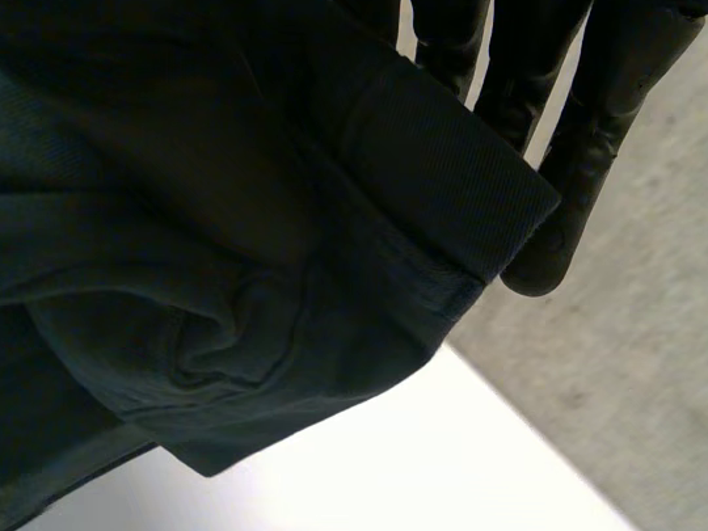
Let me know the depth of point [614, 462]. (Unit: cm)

~64.6 cm.

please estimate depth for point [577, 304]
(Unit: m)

~0.685 m.

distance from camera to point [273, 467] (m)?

~0.409 m.

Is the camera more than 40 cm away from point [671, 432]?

Yes.

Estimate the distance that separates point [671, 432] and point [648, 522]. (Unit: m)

~0.120 m.

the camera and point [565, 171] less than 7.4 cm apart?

No.

